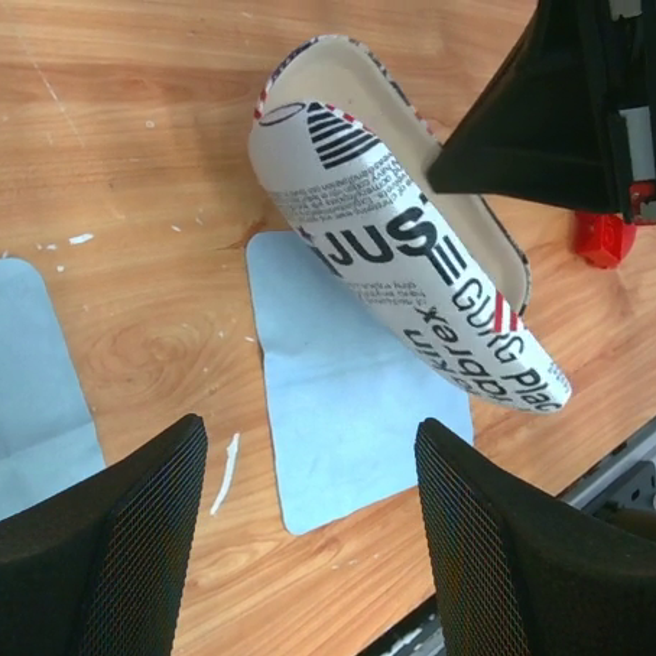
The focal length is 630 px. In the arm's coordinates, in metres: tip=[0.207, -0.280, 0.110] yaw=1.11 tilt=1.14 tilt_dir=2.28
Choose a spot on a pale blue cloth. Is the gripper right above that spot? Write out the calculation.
Pale blue cloth: pixel (351, 389)
Spot straight below the gripper: (125, 426)
Offset right in the picture ≈ 0.113 m
Offset up in the picture ≈ 0.019 m
Picture right, in the arm's axes = (cos(yaw), sin(yaw)) = (cos(1.11), sin(1.11)) = (0.445, 0.896)
Picture up, in the arm's axes = (-sin(yaw), cos(yaw)) = (-0.896, 0.445)
Move = offset right × picture right + offset up × picture up = 0.113 × (0.445, 0.896) + 0.019 × (-0.896, 0.445) = (0.033, 0.110) m
Goal = tip + move = (0.207, -0.280) + (0.033, 0.110) = (0.240, -0.170) m
Length of the move = √(0.033² + 0.110²) = 0.115 m
Lined up (within 0.02 m)? 0.115 ≥ 0.02, so no
